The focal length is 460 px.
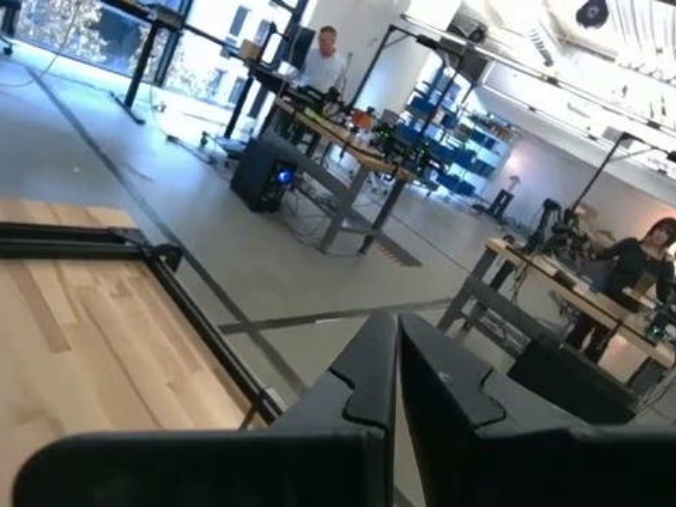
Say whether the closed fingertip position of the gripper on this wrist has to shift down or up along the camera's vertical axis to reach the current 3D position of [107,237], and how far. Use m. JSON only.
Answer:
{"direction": "up", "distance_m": 0.047}

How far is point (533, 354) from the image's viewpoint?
2377mm

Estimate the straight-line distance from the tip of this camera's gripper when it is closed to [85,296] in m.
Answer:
0.695

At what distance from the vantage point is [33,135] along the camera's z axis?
2931mm

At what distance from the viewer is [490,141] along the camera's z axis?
4.720m

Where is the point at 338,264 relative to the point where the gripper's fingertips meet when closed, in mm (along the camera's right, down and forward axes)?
(-6, 59, 3346)

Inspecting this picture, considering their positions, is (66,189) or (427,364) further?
(66,189)

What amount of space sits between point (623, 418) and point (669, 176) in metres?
2.917

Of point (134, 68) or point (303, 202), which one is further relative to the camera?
point (134, 68)

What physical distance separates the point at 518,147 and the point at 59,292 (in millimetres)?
4652

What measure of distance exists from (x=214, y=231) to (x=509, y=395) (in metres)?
3.033

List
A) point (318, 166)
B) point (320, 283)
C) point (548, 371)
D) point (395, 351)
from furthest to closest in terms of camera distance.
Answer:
1. point (318, 166)
2. point (320, 283)
3. point (548, 371)
4. point (395, 351)

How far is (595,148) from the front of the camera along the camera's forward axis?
424.7 cm

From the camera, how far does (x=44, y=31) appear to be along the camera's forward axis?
159.11 inches

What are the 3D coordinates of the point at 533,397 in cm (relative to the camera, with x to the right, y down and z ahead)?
(2.9, 2.1, 6.7)

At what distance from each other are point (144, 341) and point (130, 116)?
4.018m

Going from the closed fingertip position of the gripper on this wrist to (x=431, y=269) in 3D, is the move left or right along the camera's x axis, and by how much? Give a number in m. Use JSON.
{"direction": "right", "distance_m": 0.870}

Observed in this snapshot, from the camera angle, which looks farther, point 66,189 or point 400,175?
point 400,175

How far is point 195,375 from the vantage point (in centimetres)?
65.3

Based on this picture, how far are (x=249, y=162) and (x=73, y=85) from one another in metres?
1.874

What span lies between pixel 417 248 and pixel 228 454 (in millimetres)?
4644

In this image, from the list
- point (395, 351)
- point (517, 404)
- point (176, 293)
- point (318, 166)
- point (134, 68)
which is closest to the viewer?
point (517, 404)

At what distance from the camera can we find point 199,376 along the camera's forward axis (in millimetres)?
655

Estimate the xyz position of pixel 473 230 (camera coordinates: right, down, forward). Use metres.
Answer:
(1.407, -0.241, 4.713)

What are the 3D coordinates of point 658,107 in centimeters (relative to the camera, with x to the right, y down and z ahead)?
(292.4, -133.1, 403.5)

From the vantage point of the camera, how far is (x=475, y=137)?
478.6 cm

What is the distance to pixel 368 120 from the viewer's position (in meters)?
3.512
